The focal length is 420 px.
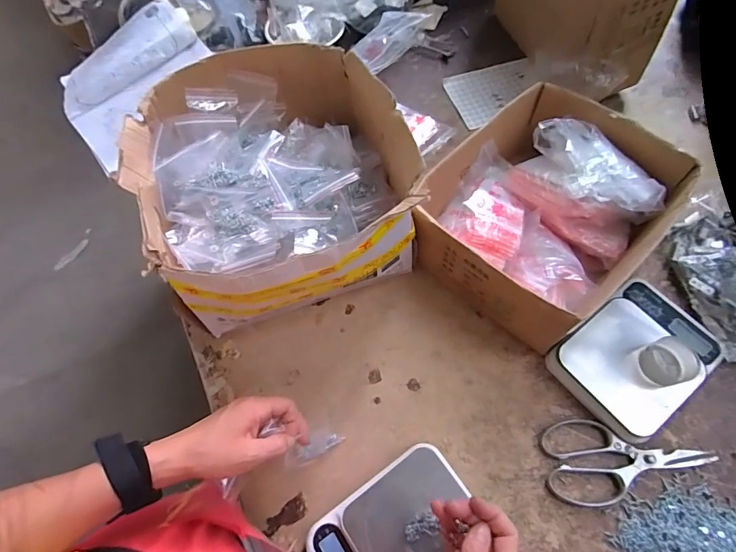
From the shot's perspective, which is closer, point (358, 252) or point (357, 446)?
point (358, 252)

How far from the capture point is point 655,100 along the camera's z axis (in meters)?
0.795

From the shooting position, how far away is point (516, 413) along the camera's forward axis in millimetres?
551

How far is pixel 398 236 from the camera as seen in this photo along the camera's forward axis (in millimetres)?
522

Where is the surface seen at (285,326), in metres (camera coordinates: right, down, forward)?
(-0.122, 0.075, 0.622)

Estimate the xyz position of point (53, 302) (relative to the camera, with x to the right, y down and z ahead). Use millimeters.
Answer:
(-1445, 124, 1920)

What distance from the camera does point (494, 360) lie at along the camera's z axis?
0.582 meters

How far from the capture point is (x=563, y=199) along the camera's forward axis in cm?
59.1

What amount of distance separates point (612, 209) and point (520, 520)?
17.18 inches

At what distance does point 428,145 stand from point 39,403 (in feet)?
6.505

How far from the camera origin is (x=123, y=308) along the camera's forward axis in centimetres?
191.5

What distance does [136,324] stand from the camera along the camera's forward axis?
1.882 metres

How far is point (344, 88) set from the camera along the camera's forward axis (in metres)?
0.586

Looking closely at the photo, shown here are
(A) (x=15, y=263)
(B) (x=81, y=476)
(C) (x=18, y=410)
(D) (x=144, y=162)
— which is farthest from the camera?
(A) (x=15, y=263)

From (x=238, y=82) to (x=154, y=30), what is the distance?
1.585 ft

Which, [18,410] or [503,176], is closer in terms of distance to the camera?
[503,176]

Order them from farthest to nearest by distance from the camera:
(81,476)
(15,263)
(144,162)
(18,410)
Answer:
(15,263) → (18,410) → (144,162) → (81,476)

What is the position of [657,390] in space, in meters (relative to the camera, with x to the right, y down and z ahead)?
(0.368, 0.145, 0.531)

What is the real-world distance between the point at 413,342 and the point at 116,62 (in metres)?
0.853

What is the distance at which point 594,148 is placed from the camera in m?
0.598

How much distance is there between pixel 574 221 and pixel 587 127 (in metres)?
0.137

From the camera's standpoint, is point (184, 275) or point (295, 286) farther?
point (295, 286)

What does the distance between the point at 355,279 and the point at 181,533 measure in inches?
12.80
